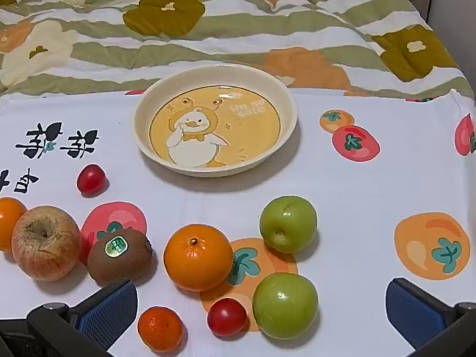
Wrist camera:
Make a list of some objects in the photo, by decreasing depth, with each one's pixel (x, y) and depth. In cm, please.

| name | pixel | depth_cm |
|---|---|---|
| small red fruit | [90, 180] | 40.7 |
| orange fruit | [253, 260] | 36.9 |
| green apple | [288, 224] | 34.5 |
| brown kiwi | [127, 253] | 33.2 |
| orange fruit | [197, 257] | 32.2 |
| red yellow apple | [46, 242] | 31.4 |
| small red fruit | [227, 317] | 31.1 |
| green apple | [285, 305] | 29.7 |
| orange fruit | [160, 328] | 29.5 |

